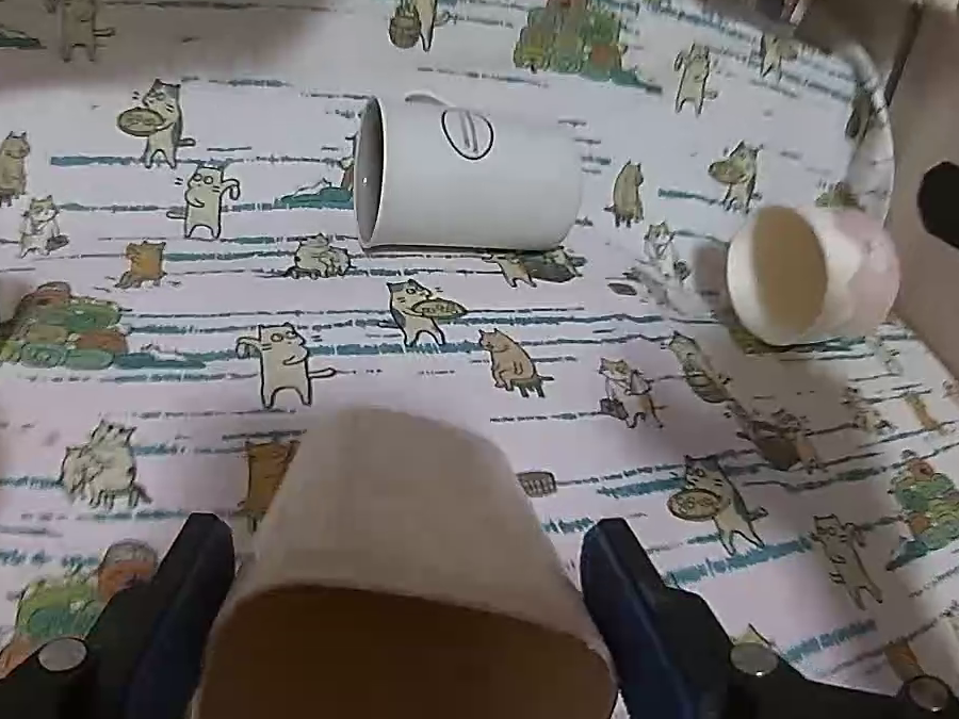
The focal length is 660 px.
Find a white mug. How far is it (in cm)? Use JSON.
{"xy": [437, 172], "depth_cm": 30.8}
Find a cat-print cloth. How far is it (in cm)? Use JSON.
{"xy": [135, 124], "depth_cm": 33.9}
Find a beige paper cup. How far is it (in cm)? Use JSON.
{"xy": [407, 696], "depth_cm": 8.3}
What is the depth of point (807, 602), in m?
0.212
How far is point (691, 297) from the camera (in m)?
0.390
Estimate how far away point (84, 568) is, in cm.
19.1
